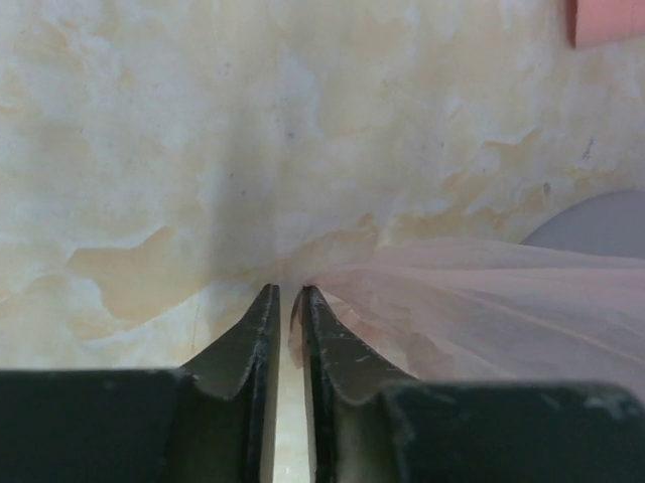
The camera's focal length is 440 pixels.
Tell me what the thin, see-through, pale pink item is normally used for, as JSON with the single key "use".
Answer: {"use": "holding or carrying items or trash"}
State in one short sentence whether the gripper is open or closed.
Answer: The gripper is nearly closed, with a narrow gap between its fingers.
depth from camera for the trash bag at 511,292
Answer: 18.6 cm.
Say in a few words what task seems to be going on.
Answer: Handling a thin plastic bag
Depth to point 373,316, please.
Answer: 17.0 cm.
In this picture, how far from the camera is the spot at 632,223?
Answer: 20.1 cm.
